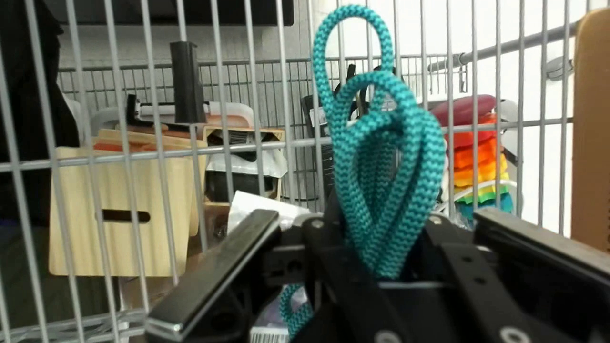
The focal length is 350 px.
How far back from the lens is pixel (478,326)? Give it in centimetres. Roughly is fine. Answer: ~7 centimetres
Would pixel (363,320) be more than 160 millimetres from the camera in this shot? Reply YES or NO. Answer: NO
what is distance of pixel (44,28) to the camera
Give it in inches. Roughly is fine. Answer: ~18 inches
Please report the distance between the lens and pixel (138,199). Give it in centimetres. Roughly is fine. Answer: ~42 centimetres
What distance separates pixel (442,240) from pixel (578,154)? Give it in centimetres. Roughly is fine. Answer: ~18 centimetres
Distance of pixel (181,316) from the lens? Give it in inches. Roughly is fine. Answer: ~3 inches
